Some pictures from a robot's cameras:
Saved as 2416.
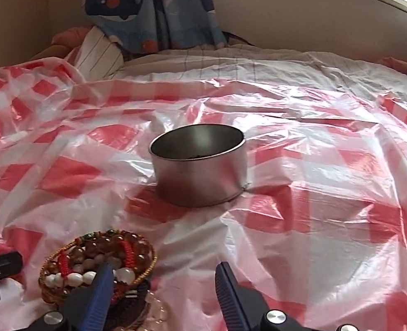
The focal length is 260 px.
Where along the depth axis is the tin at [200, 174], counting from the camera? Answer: ~221 millimetres.
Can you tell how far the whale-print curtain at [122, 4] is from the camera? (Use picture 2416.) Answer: ~848 millimetres.
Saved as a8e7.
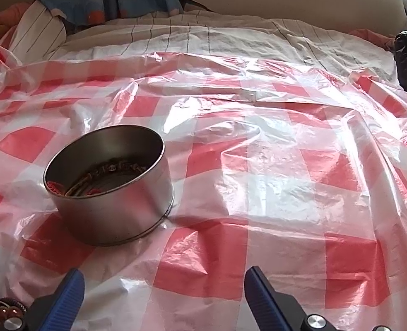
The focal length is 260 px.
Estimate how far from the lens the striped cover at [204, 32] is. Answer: ~636 millimetres.
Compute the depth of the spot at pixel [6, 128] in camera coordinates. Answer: ~271 millimetres.
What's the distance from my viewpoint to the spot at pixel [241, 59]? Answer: ~493 millimetres.
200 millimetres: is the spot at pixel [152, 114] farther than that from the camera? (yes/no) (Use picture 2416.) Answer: Yes.
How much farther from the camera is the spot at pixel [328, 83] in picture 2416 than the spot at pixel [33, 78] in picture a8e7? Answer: 230 millimetres.
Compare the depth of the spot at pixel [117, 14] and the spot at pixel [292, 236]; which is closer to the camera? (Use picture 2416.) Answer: The spot at pixel [292, 236].
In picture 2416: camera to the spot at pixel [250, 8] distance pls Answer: ~942 millimetres.
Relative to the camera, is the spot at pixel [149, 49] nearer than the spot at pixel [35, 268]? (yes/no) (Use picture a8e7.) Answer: No.
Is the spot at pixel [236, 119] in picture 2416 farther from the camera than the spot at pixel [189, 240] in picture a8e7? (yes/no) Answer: Yes.
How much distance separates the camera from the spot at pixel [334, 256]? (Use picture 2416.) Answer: ~165 millimetres.
